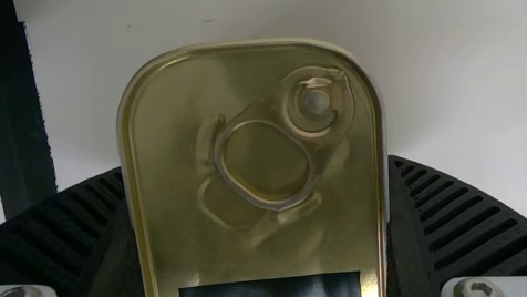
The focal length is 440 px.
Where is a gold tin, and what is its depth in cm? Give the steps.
Pixel: (252, 140)
Endpoints: (134, 225), (385, 220)
Apparent size = √((385 − 134)² + (225 − 220)²) = 251 px
True size ≈ 5.2 cm
Depth = focal length × true size / apparent size = 440 × 5.2 / 251 = 9.1 cm
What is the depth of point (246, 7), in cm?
14.3
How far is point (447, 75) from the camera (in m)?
0.149
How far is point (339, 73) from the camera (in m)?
0.089
